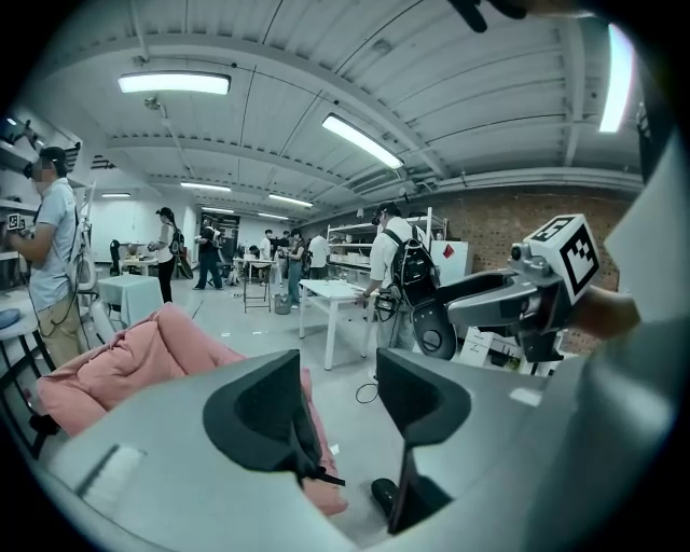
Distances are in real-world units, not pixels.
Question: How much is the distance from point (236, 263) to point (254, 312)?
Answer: Approx. 2.60m

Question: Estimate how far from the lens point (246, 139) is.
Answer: Approx. 2.05m

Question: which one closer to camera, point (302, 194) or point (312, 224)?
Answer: Point (302, 194)

